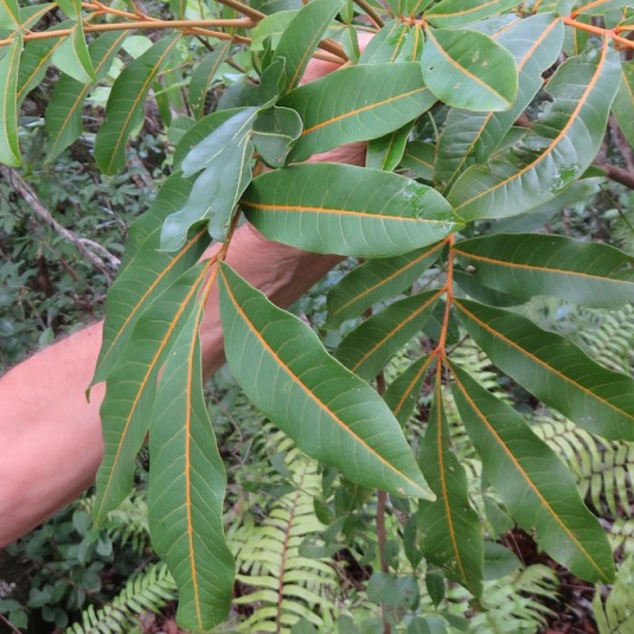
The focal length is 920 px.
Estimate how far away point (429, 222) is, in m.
0.457
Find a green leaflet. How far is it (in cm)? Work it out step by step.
Location: (189, 487)
Opposite edges: (193, 309), (200, 627)
Span in the image = sqrt((200 - 193)^2 + (627 - 309)^2) = 318 px
Real span ≈ 17.4 cm
Distance from the camera = focal length * real span / span in the image = 920 * 17.4 / 318 = 50.3 cm
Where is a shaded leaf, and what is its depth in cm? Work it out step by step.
Location: (312, 391)
Opposite edges: (219, 266), (414, 495)
Span in the image = sqrt((414 - 219)^2 + (495 - 266)^2) = 301 px
Real span ≈ 15.6 cm
Distance from the camera = focal length * real span / span in the image = 920 * 15.6 / 301 = 47.7 cm
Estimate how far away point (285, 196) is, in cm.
50.8
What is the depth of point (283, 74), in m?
0.547
